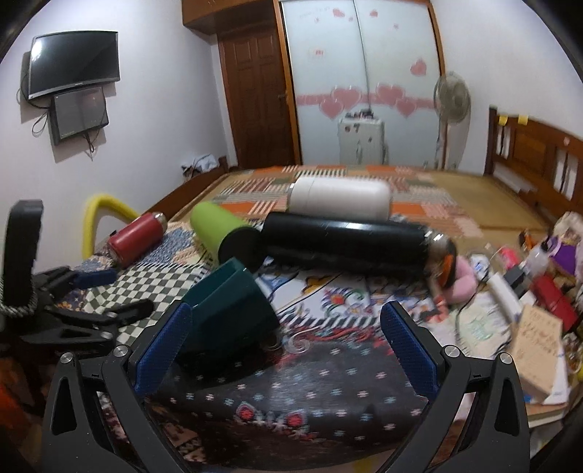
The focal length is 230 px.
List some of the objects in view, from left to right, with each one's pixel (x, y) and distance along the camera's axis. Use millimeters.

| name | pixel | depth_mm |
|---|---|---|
| red bottle | [125, 246] | 306 |
| dark green cup | [231, 313] | 149 |
| white bottle | [347, 199] | 264 |

